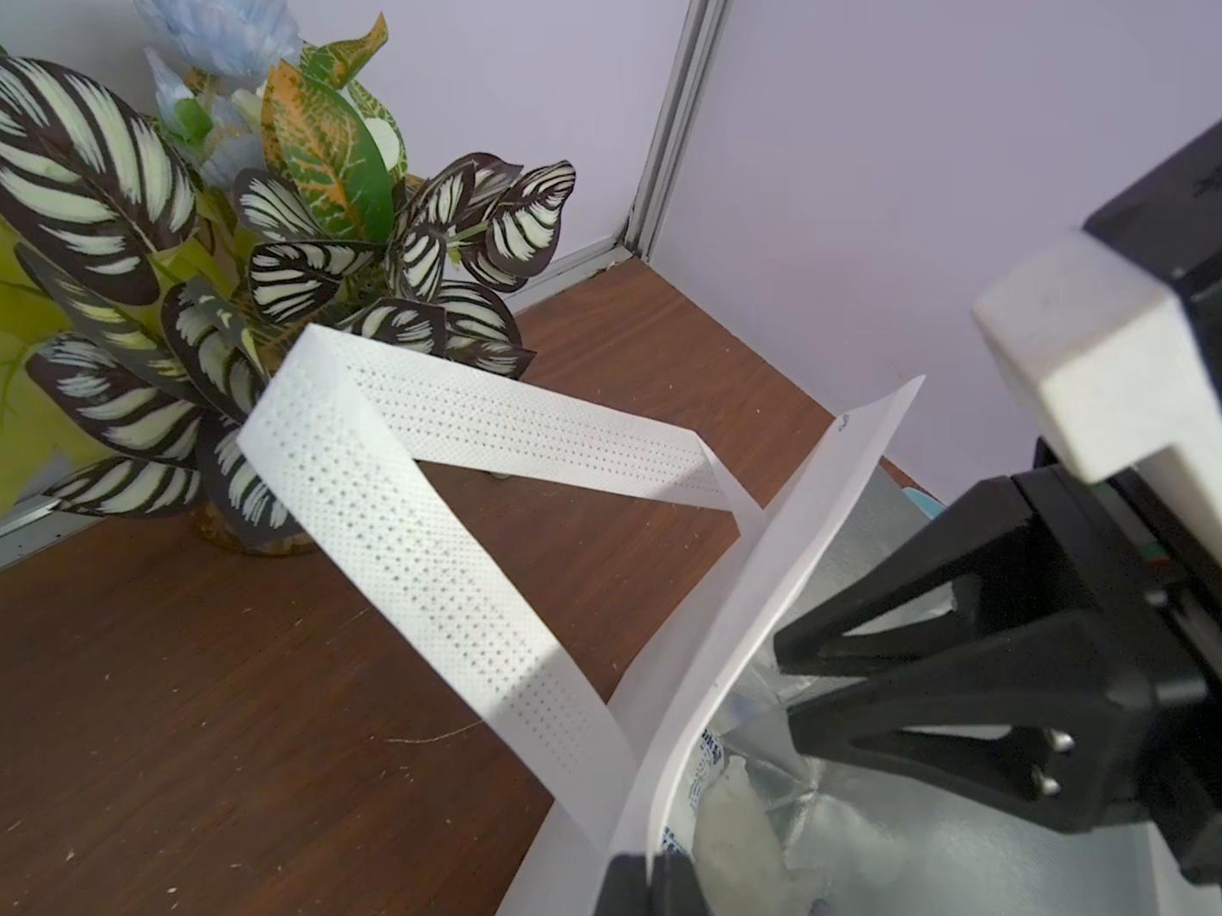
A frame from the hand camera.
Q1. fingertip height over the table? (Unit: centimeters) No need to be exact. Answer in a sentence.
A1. The drop is 31 centimetres.

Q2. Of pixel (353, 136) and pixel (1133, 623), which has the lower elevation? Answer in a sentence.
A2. Pixel (353, 136) is lower.

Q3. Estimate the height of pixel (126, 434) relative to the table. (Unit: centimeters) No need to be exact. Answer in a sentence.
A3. It's 24 centimetres up.

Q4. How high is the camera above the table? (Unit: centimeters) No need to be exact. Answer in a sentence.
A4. The camera is at 41 centimetres.

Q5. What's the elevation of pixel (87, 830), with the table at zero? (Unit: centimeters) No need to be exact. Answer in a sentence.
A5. Its height is 0 centimetres.

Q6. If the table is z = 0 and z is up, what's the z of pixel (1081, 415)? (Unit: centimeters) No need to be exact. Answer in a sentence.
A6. It's 37 centimetres up.

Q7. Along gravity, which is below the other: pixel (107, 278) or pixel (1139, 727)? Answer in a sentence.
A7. It's pixel (107, 278).

